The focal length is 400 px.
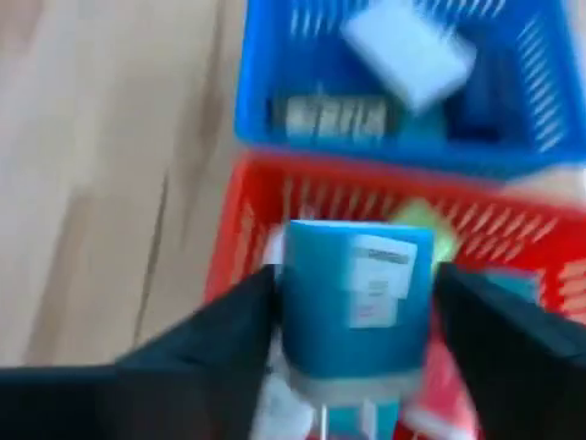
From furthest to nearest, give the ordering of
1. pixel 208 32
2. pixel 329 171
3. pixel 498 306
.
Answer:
pixel 208 32 > pixel 329 171 > pixel 498 306

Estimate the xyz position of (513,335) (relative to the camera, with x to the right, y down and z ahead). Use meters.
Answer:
(0.038, 0.020, 0.066)

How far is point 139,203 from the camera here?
203 millimetres

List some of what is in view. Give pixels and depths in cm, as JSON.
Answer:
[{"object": "white flat block", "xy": [409, 50], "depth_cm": 18.1}, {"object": "teal block", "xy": [357, 290], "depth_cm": 8.4}]

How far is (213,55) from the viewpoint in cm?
23.1

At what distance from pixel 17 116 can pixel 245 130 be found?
13.9 centimetres

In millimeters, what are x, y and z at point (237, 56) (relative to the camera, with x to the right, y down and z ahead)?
(-32, -94, 232)

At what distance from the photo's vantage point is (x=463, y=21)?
20.9cm

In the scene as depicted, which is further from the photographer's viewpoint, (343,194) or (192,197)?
(192,197)

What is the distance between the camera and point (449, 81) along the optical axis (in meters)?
0.179

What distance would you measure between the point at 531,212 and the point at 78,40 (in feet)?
0.816

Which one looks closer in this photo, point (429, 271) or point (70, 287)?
point (429, 271)

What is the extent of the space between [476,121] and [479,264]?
7.0 cm

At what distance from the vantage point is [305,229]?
0.087 metres

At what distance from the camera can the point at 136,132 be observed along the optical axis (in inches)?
8.44

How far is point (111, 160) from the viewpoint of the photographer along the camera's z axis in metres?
0.209

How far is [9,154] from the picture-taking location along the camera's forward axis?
0.683 ft

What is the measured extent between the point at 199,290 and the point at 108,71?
13.2 centimetres
